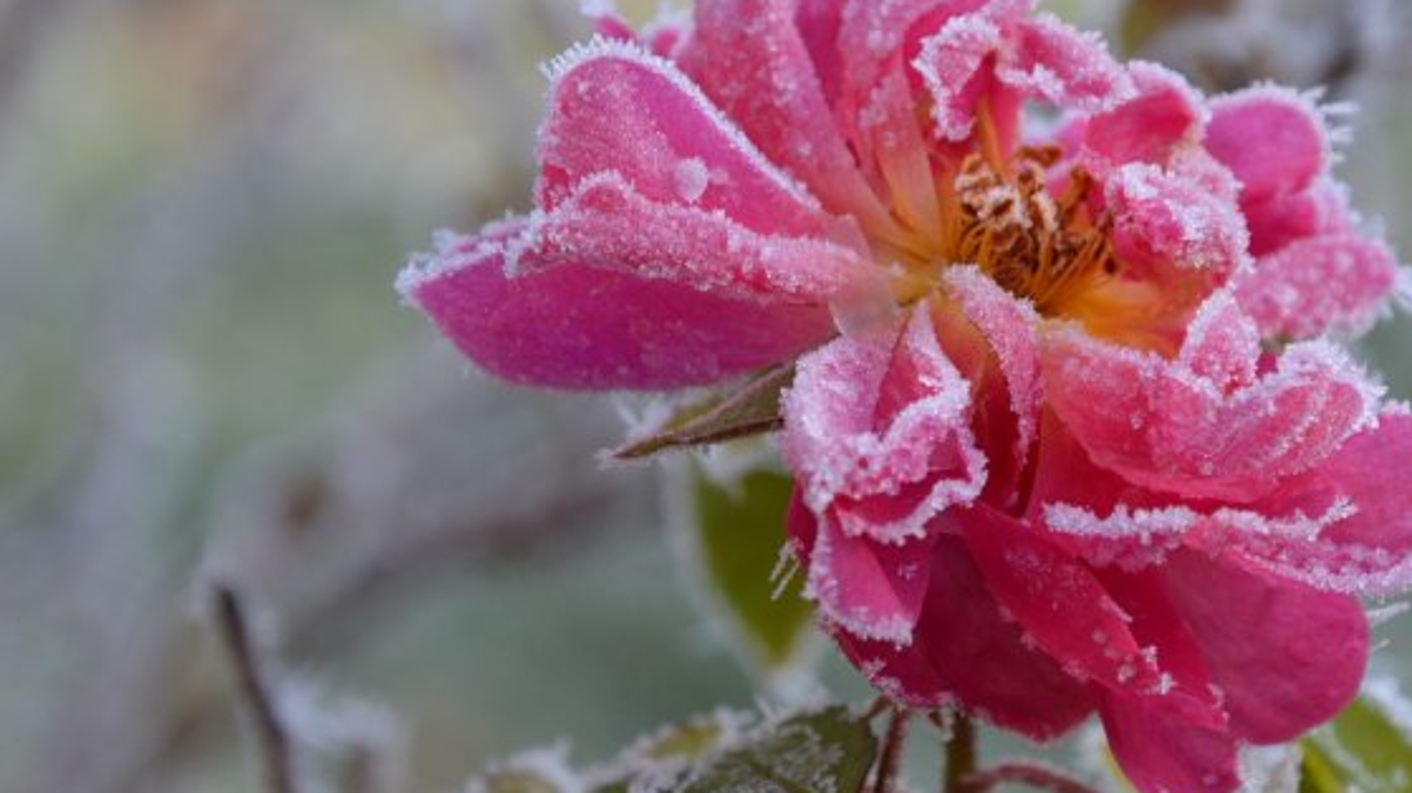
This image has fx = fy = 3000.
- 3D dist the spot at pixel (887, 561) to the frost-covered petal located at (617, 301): 2.6 cm.
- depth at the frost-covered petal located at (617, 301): 18.6 cm.
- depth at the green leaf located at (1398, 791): 21.4 cm.
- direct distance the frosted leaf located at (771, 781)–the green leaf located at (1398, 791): 4.8 cm.
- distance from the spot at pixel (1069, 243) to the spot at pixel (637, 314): 3.0 cm.
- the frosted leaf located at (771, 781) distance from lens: 19.4 cm.
